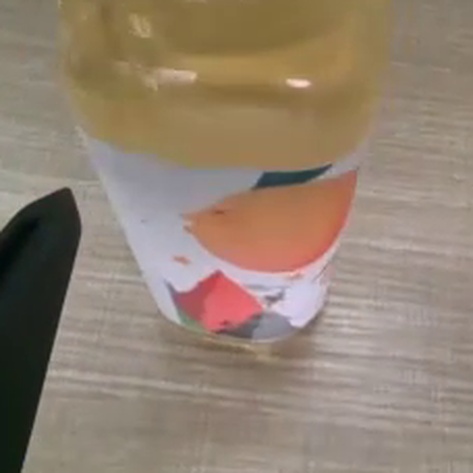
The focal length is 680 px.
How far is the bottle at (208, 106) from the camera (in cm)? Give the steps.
Real size ≈ 5.7 cm
Endpoints: (73, 106), (372, 106)
Apparent size = 372 − 73 = 299 px
Distance = focal length × real size / apparent size = 680 × 5.7 / 299 = 13.0 cm
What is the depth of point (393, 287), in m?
0.268
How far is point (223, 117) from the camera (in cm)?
12.2
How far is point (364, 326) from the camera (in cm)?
26.1
